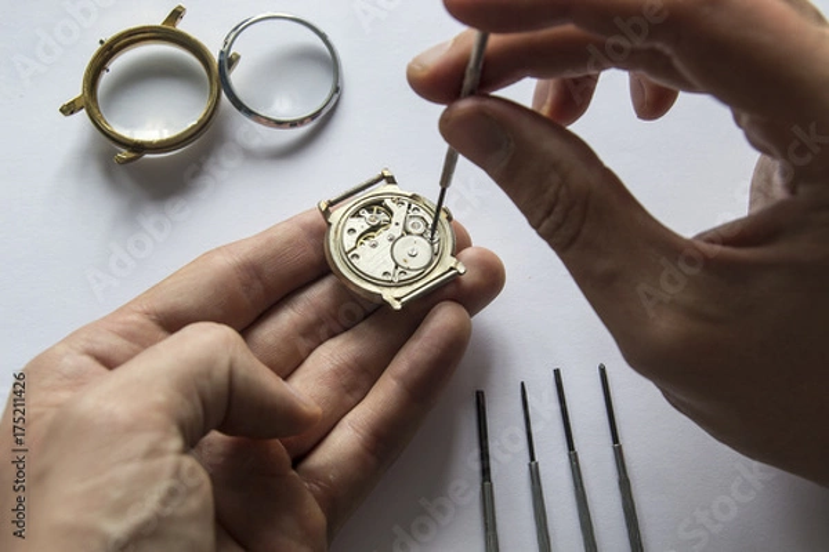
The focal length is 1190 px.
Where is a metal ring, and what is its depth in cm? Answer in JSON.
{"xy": [253, 113], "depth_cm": 32.4}
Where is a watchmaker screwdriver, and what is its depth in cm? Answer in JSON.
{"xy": [464, 91], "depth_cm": 25.4}
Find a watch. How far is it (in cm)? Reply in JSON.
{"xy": [388, 242], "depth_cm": 30.6}
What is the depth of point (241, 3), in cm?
34.5
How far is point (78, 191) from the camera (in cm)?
32.7
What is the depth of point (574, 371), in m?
0.309
